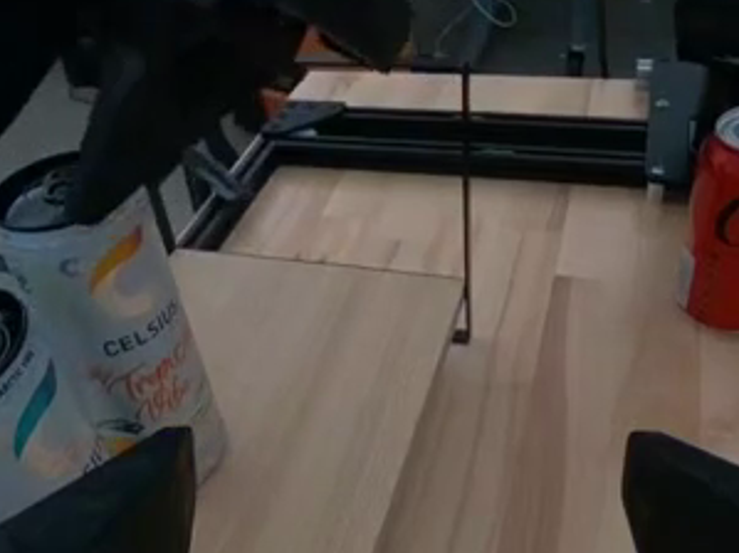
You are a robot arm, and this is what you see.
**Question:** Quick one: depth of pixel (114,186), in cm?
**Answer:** 23.2 centimeters.

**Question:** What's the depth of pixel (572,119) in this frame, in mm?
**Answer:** 680 millimeters.

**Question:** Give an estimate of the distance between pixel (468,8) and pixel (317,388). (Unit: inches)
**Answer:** 123.0 inches.

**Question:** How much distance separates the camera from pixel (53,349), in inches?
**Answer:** 9.6 inches.

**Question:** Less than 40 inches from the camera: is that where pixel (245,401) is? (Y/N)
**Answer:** Y.

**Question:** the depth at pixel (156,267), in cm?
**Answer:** 29.8 centimeters.

